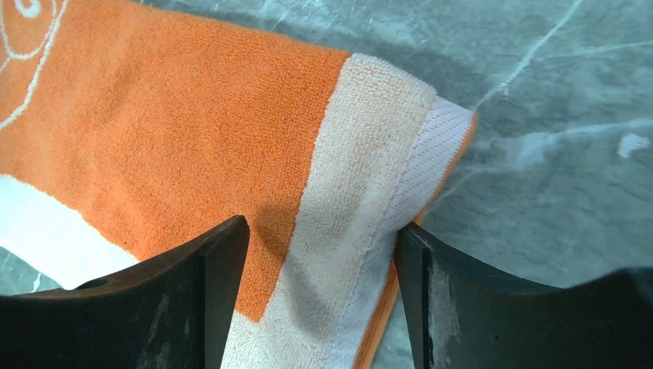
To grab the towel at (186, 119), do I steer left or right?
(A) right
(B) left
B
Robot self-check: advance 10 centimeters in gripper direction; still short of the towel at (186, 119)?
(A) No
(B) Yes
A
